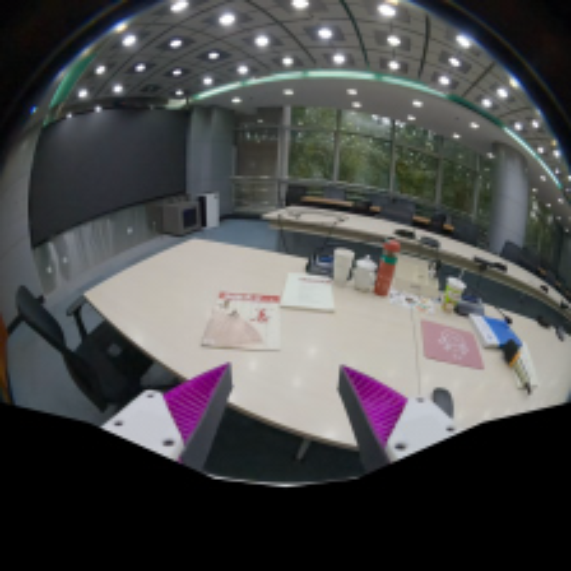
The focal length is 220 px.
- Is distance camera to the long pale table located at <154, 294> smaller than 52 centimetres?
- no
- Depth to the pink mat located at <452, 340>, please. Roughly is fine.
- around 59 centimetres
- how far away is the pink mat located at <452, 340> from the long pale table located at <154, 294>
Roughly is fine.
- around 112 centimetres
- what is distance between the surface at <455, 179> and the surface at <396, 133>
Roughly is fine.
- around 182 centimetres
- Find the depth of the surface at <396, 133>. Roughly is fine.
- around 384 centimetres
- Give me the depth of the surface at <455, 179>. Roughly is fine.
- around 373 centimetres
